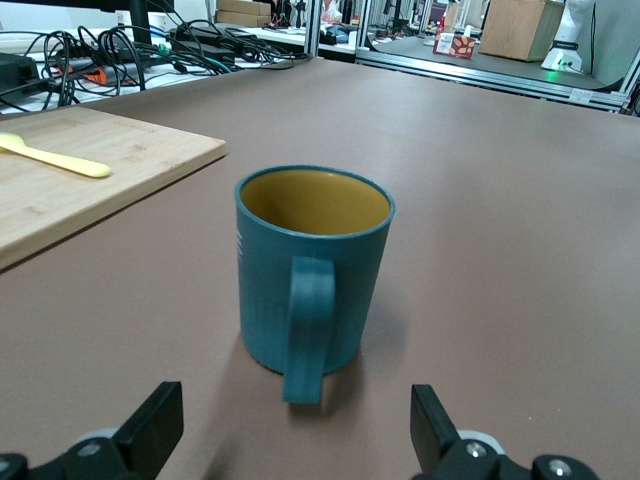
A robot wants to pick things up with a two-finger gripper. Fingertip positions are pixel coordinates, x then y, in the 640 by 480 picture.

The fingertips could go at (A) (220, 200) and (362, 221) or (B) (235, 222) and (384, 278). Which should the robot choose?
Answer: B

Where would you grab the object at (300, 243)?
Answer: [[223, 244], [393, 261]]

